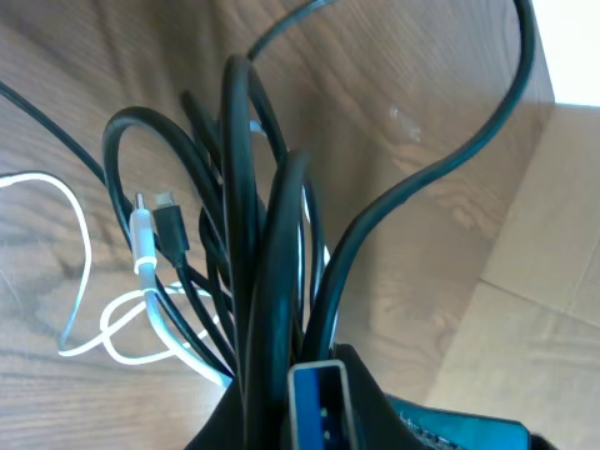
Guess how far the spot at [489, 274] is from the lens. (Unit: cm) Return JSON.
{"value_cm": 83.5}
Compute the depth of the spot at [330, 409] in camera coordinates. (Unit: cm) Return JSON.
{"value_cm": 6.7}
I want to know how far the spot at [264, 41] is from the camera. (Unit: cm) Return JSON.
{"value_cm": 30.3}
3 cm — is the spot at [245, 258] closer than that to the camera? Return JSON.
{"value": false}
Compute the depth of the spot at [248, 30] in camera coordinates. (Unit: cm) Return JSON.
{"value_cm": 29.2}
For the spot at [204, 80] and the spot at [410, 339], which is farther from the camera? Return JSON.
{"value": "spot at [410, 339]"}
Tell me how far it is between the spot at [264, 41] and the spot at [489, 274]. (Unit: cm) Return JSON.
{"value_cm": 71.8}
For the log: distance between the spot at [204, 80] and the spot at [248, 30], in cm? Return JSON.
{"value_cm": 5.1}
